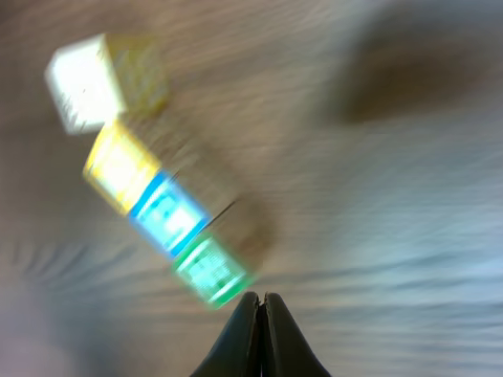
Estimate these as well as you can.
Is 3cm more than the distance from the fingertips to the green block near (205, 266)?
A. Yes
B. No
B
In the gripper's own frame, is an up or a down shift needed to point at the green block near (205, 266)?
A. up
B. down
B
